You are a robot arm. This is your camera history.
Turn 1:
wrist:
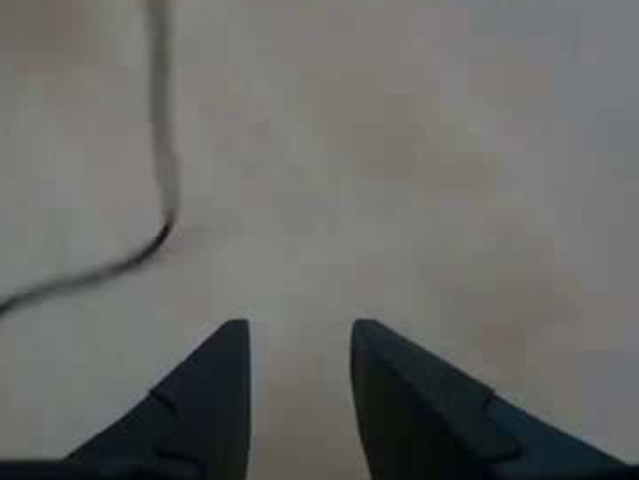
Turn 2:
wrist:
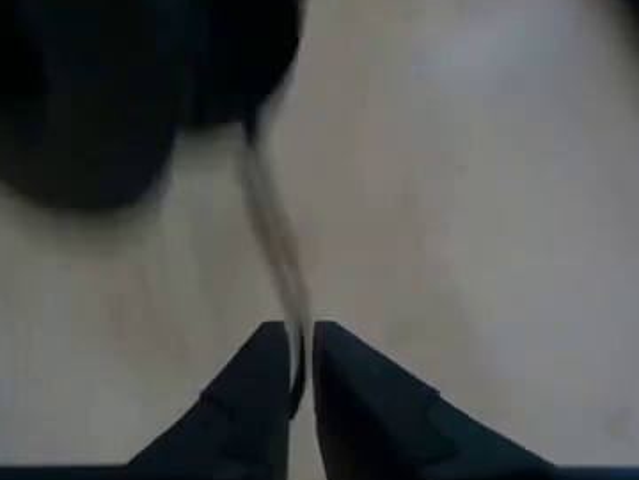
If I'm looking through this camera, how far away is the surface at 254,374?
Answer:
79 millimetres
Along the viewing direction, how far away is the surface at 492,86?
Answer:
285 millimetres
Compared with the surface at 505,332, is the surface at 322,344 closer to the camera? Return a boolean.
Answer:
true
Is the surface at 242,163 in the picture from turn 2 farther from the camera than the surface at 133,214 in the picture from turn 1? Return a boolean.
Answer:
true
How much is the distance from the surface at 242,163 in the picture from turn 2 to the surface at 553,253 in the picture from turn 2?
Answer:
133 millimetres
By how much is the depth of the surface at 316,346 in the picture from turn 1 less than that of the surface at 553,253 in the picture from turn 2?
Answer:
111 millimetres
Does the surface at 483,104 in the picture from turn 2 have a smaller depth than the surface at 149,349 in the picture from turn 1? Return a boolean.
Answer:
false
